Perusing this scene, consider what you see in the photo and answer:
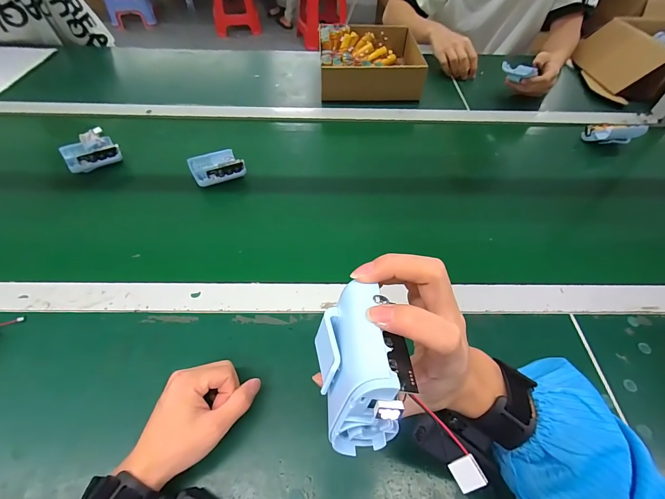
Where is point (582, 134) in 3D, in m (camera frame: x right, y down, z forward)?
(0.508, -0.234, 0.655)

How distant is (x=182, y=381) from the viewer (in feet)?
0.923

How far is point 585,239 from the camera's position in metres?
0.877

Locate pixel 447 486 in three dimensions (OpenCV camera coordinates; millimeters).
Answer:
(109, 224, 305)

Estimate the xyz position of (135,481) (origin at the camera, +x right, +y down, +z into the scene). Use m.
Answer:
(-0.155, 0.182, 0.253)

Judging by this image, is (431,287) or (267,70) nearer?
(431,287)

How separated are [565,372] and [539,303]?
7.07 inches

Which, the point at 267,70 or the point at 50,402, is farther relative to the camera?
the point at 267,70

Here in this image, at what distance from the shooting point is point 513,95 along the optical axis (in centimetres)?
79.4

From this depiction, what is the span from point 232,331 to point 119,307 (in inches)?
5.84

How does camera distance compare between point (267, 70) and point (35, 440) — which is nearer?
point (35, 440)

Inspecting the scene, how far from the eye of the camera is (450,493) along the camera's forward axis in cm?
30.1

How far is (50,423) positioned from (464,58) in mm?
965

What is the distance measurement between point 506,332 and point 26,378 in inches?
21.76

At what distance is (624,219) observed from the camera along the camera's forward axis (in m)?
1.266

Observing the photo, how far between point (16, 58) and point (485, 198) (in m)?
1.487

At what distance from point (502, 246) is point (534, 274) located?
0.124 meters

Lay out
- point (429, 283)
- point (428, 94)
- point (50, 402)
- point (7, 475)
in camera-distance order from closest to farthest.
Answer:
1. point (429, 283)
2. point (7, 475)
3. point (50, 402)
4. point (428, 94)

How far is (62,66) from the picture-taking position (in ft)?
2.913

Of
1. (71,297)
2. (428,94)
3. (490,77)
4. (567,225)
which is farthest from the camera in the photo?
(490,77)

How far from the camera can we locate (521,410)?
0.236m

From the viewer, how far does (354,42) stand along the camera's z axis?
2.614 feet

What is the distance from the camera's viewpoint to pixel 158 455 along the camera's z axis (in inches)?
10.33
